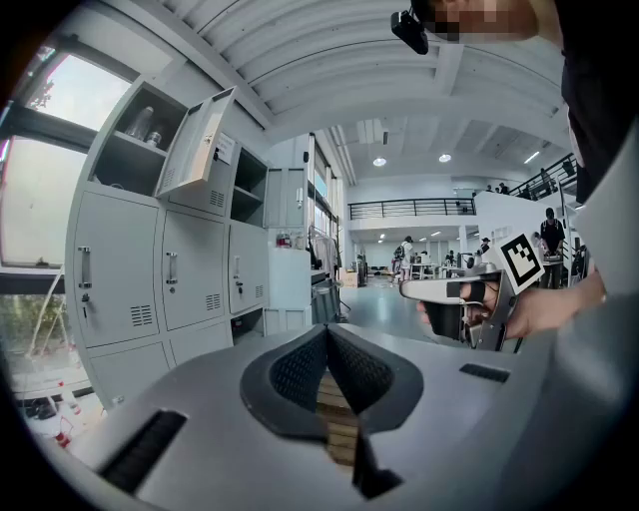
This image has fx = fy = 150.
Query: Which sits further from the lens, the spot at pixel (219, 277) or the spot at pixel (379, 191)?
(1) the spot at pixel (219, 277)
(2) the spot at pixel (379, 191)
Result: 2
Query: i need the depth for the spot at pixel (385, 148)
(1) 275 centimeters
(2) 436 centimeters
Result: 2
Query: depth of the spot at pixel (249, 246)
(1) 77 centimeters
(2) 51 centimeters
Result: 1
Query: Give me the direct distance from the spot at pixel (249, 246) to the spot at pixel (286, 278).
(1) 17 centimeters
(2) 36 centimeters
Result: 2
